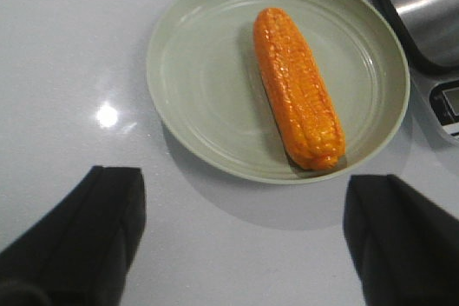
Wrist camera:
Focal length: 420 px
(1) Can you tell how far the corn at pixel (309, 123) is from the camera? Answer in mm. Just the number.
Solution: 278
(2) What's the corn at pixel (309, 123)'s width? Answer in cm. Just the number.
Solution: 4.0
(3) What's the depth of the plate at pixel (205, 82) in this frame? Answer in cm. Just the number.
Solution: 33.0
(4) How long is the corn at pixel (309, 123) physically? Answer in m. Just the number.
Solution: 0.128
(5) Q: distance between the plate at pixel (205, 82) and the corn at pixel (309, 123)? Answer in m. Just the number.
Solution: 0.095
